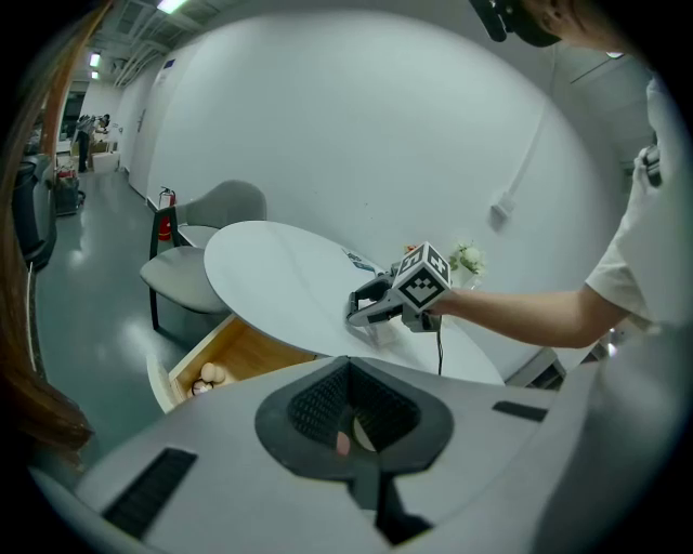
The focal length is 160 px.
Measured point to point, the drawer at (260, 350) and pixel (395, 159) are 87.3 centimetres apart.
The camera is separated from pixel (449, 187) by 59.1 centimetres.
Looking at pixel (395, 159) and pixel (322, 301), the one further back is pixel (395, 159).
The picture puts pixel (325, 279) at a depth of 43.7 centimetres.
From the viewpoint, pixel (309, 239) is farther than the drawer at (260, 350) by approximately 20.8 centimetres.
